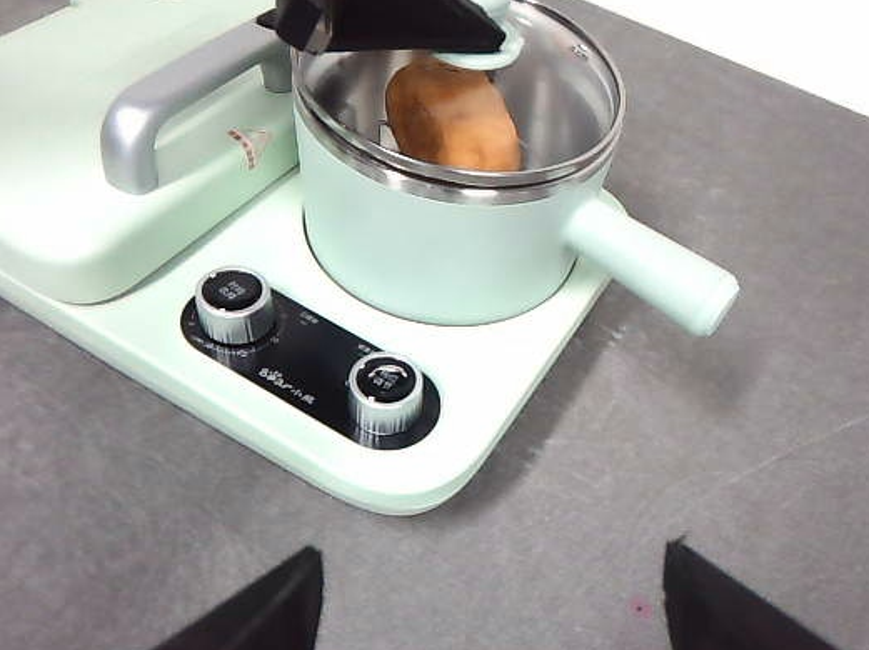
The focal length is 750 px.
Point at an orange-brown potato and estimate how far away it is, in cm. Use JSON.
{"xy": [452, 117], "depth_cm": 35.5}
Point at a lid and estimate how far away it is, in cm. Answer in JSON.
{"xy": [571, 92], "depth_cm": 38.4}
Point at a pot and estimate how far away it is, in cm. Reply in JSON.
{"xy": [447, 224], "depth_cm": 32.8}
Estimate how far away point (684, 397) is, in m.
0.453
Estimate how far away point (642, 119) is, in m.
0.624
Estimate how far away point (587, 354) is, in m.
0.463
